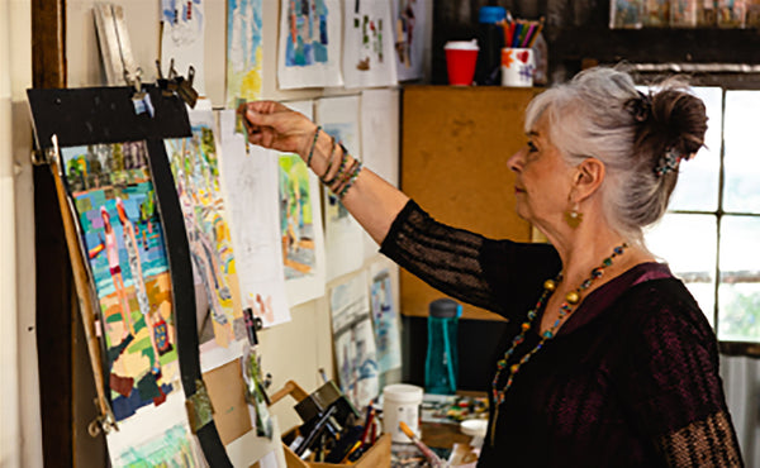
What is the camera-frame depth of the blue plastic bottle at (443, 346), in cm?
310.9
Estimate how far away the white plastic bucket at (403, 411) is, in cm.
250.4
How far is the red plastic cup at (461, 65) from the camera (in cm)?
308.6
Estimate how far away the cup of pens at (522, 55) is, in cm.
305.9
